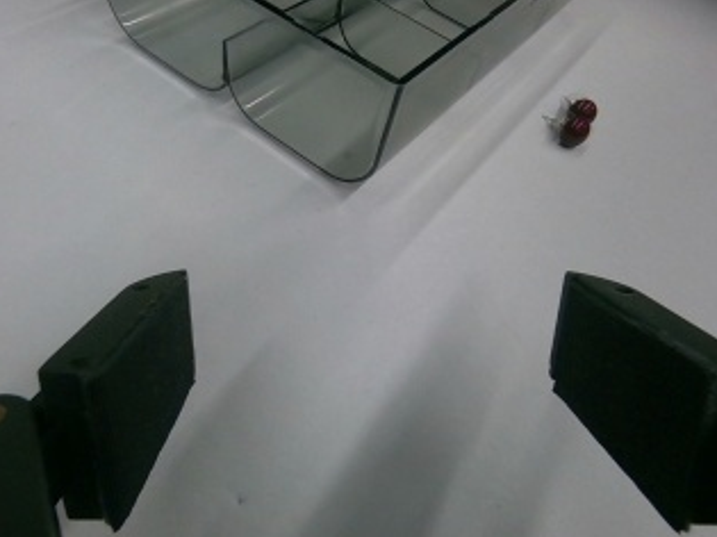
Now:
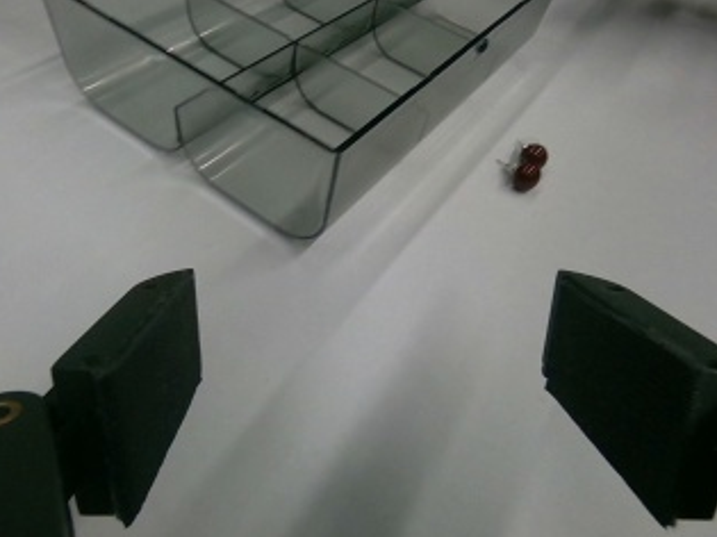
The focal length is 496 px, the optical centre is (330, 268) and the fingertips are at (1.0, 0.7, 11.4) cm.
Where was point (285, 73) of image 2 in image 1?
[330, 17]
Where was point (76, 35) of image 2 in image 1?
out of view
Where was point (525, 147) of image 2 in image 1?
[573, 102]
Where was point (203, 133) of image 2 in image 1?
[252, 70]
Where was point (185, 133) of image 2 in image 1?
[232, 69]
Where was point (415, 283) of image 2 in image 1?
[462, 231]
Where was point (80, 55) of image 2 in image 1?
out of view
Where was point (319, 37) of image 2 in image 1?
out of view
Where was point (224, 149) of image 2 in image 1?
[272, 87]
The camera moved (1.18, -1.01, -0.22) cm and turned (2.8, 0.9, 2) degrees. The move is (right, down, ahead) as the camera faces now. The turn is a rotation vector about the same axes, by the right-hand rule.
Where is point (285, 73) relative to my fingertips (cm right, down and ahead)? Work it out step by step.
Match in image 1: (330, 17)
Lens distortion: small
Corrected for the turn = (330, 17) rotated by (-2.8, -0.9, -2) degrees = (314, 47)
Parallax in x = 314 - 285 = 29 px
Pixels from centre = 314 - 330 = -16 px
Depth = (focal length * move right - pixels from centre * move ahead) / parallax = (496 * 1.18 - (-16) * (-0.22)) / 29 = (585.28 - 3.52) / 29 = 581.76 / 29 = 20.1 cm
Right of the camera = (x - centre x) * depth / focal length = (285 - 330) * 20.1 / 496 = -1.8 cm
Down from the camera = (y - centre y) * depth / focal length = (73 - 268) * 20.1 / 496 = -7.9 cm
Offset = (right, down, depth) - fingertips = (-1.8, -7.9, 20.1) - (1.0, 0.7, 11.4) = (-2.8, -8.6, 8.7) cm
Between the fingers? no
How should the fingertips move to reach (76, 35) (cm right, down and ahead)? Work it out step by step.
Match in image 1: out of view, so can't triangulate
Depth by eye: about 16.5 cm
Right of the camera: about -8.5 cm
Down from the camera: about -7.9 cm
Offset = (right, down, depth) - fingertips = (-8.5, -7.9, 16.5) - (1.0, 0.7, 11.4) = (-9.5, -8.6, 5.1) cm
Between the fingers? no
